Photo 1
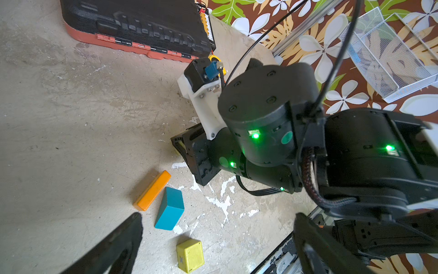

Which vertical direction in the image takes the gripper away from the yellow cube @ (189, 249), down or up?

up

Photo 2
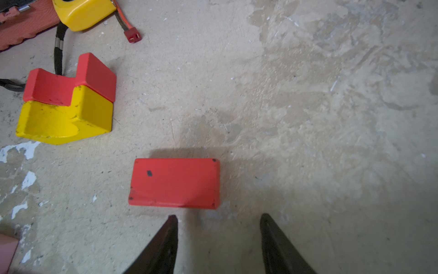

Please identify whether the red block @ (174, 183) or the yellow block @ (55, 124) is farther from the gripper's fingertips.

the yellow block

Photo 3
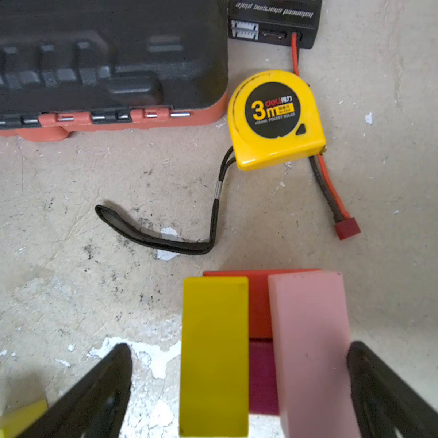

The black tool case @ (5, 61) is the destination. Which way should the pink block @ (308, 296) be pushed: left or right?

left

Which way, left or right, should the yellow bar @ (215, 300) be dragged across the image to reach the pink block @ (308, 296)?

right

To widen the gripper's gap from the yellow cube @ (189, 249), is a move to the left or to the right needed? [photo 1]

right

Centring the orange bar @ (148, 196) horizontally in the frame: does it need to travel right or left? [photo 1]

right

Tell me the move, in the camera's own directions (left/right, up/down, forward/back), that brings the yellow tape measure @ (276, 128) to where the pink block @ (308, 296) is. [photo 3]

right by 5 mm, down by 83 mm, back by 50 mm

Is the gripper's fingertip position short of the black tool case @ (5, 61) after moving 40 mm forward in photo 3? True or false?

true

